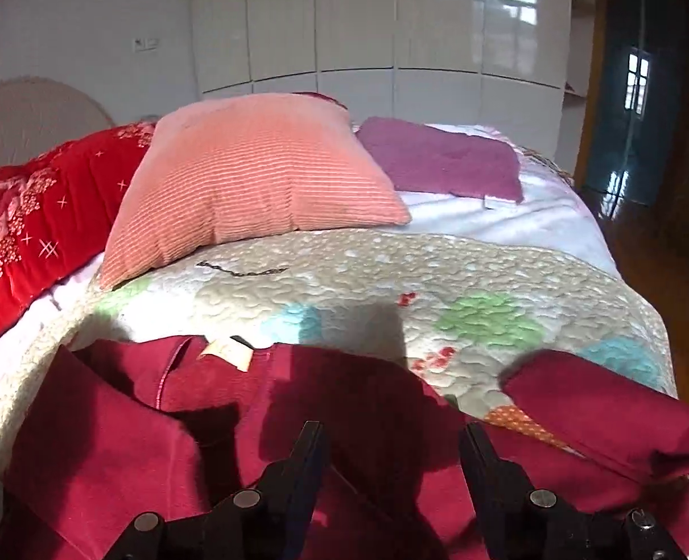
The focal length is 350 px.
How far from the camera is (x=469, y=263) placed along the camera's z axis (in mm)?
372

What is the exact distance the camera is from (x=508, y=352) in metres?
0.254

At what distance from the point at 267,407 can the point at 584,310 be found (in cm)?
30.5

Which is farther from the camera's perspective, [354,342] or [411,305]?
[411,305]

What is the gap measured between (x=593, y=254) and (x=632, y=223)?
2310mm

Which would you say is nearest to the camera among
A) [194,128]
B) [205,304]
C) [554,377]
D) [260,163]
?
[554,377]

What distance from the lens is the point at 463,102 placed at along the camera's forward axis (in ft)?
5.247

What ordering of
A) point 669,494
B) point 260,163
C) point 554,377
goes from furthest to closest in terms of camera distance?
point 260,163
point 554,377
point 669,494

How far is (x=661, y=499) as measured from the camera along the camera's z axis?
0.113 m

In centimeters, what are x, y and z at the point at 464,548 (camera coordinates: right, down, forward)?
(5.9, 13.5, 13.2)

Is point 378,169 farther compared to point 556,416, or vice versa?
point 378,169

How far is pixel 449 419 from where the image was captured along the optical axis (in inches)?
7.83

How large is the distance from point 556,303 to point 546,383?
0.130 m

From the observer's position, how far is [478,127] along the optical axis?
0.907 meters

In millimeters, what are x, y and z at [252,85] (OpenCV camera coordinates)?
(-588, -1219, 1893)

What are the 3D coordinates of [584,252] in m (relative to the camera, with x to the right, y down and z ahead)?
(0.326, -0.051, 0.404)

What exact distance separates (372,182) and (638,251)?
2.078m

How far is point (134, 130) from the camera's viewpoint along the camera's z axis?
0.633 metres

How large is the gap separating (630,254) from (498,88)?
3.964 ft

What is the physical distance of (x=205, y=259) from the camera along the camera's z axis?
421 mm

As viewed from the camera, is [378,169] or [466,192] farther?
[466,192]

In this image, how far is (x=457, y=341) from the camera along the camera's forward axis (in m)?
0.273

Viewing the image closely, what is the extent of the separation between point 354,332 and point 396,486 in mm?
147
